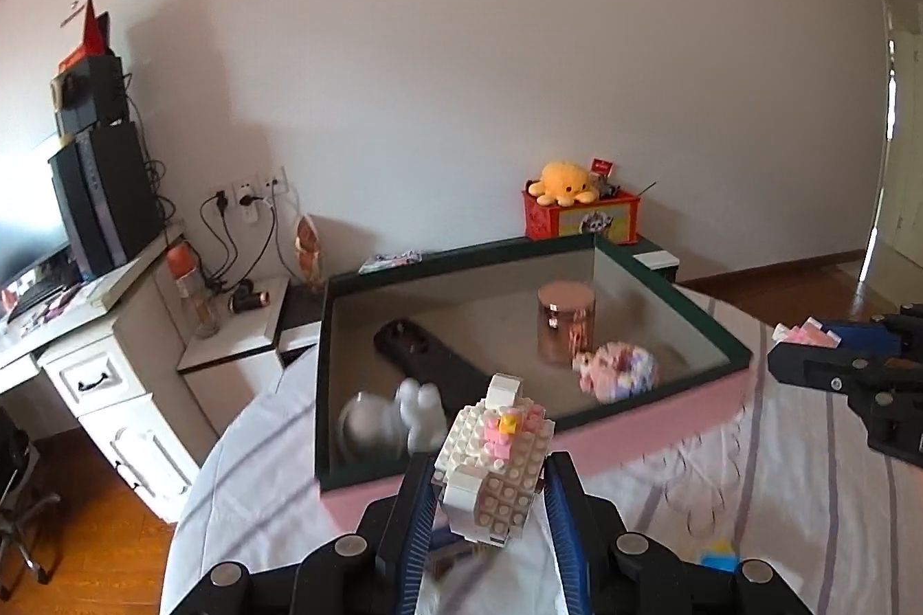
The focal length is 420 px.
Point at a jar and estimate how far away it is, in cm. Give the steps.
Location: (566, 304)
Edge pixels: (566, 281), (566, 365)
Apparent span = 365 − 281 = 84 px
Actual span ≈ 6.7 cm
Depth = focal length × actual span ÷ apparent span = 420 × 6.7 ÷ 84 = 33.5 cm
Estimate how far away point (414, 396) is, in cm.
24.4
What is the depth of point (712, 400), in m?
0.248
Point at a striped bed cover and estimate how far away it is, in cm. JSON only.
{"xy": [788, 481], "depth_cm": 21.8}
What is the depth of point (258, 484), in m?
0.256
